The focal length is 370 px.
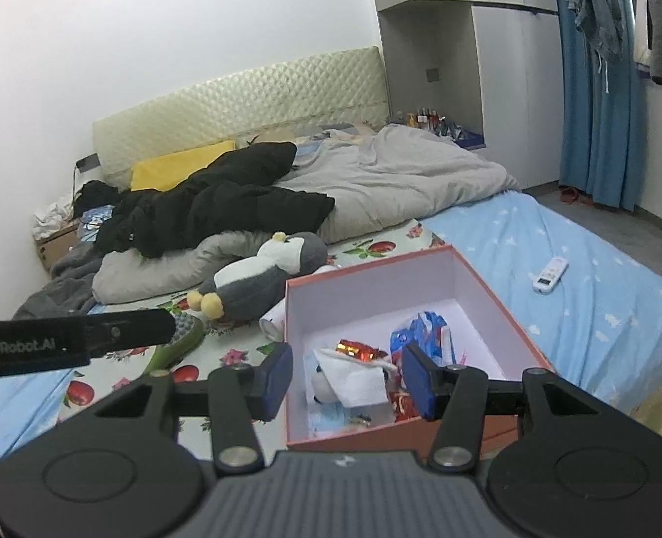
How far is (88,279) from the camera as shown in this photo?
1.018 metres

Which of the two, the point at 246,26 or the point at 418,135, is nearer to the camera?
the point at 418,135

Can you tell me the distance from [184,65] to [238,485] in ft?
7.669

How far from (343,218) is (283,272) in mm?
266

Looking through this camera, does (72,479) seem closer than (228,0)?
Yes

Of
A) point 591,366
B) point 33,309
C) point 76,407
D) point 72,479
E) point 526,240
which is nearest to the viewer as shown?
point 72,479

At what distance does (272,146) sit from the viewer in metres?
1.200

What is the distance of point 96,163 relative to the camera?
1.934 metres

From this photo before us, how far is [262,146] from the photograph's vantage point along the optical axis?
3.947ft

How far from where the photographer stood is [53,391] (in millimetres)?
616

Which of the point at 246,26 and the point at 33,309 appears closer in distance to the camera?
the point at 33,309

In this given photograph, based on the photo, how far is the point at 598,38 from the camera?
0.908 metres

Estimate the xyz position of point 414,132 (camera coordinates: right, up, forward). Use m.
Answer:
(0.348, 0.577, 1.441)

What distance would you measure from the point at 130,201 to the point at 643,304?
1.506 m

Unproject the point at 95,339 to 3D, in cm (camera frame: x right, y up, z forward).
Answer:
(-9.7, -2.9, 12.6)

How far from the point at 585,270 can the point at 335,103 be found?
178.6cm

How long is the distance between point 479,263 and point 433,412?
2.416 ft

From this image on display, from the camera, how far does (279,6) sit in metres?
1.773

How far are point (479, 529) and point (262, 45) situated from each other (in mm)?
2334

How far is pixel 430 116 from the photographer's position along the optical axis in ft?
6.968

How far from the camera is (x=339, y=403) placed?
51.0 centimetres

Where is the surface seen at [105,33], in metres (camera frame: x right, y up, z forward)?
(-1.413, 1.438, 1.580)

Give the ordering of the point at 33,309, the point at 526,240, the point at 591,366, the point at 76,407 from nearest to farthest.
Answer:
the point at 591,366 → the point at 76,407 → the point at 526,240 → the point at 33,309
